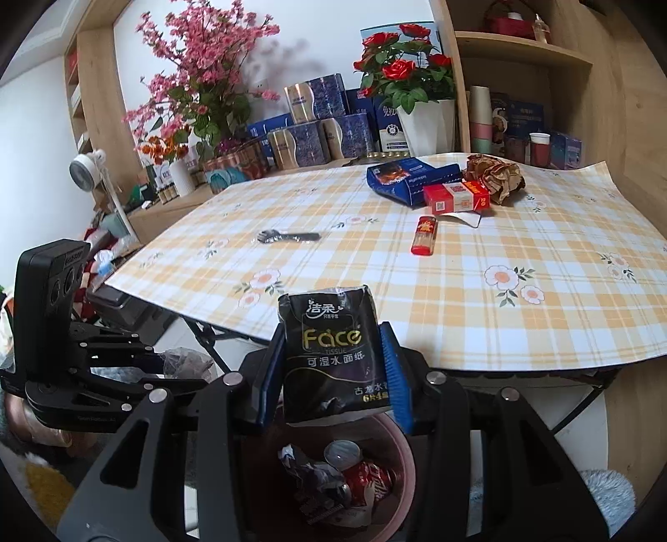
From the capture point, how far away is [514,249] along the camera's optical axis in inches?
9.91

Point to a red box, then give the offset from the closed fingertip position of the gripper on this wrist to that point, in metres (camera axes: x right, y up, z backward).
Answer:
[457,198], offset (0.163, 0.129, -0.179)

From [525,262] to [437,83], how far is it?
524mm

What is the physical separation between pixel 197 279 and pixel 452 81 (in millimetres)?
712

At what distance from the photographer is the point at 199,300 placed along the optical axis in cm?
29.6

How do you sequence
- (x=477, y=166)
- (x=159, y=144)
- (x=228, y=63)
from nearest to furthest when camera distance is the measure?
(x=477, y=166) → (x=228, y=63) → (x=159, y=144)

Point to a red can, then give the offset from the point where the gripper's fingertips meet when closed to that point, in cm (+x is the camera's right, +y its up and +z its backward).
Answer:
(371, 484), offset (6.8, -36.2, -21.5)

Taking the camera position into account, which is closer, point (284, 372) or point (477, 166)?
point (284, 372)

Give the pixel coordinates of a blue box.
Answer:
[411,177]

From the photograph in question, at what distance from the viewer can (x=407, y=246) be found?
0.30 metres

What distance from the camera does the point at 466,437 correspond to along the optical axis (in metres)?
0.05

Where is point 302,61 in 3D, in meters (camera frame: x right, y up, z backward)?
(-0.136, 0.877, -0.826)

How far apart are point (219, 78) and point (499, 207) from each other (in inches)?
44.81

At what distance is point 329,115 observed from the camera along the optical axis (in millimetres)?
803

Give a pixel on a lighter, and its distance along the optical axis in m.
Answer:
(424, 236), 0.294 m

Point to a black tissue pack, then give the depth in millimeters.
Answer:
(332, 359), 106 millimeters

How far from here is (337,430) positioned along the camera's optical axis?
0.40 m

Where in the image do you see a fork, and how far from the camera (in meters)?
(288,238), 0.377 meters

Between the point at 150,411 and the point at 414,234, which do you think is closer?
the point at 150,411

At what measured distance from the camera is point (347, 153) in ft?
2.90

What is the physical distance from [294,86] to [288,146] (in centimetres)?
23.8

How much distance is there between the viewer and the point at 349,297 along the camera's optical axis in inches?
4.93

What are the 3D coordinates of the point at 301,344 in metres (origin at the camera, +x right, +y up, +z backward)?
(-0.015, -0.034, -0.110)
